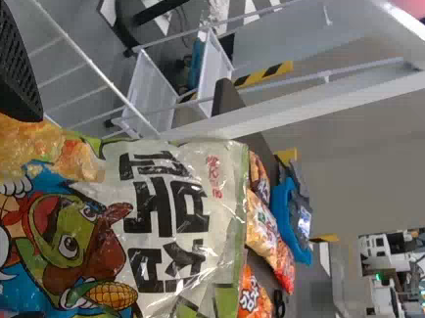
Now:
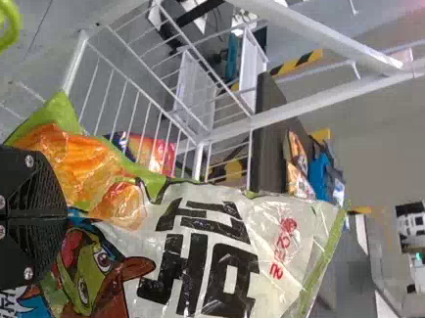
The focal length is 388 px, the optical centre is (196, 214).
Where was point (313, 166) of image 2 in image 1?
[276, 192]
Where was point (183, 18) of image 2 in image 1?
[142, 15]
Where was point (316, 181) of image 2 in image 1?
[279, 209]
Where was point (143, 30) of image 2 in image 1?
[92, 24]
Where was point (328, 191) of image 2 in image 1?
[292, 220]
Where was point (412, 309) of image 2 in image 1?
out of view
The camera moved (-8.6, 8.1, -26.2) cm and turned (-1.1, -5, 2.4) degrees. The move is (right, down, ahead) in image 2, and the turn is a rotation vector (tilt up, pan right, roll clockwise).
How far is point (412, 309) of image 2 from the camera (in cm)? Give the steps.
Same point in image 1: out of view, so can't triangulate
Depth ≈ 681.9 cm
